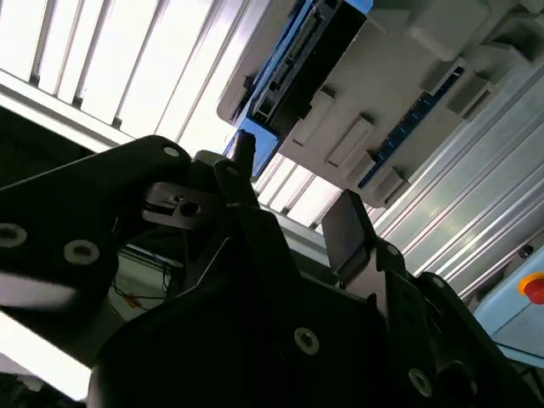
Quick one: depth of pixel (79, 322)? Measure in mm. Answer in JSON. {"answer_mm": 63}
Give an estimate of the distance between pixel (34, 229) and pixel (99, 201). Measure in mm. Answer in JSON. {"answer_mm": 15}
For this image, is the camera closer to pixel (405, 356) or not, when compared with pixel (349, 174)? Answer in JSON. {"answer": true}
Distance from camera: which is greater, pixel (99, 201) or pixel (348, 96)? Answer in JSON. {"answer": "pixel (348, 96)"}
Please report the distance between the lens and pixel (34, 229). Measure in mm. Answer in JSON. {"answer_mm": 63}
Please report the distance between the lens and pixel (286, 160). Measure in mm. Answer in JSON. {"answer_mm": 351}
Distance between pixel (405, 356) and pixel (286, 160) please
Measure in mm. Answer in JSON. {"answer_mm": 290}
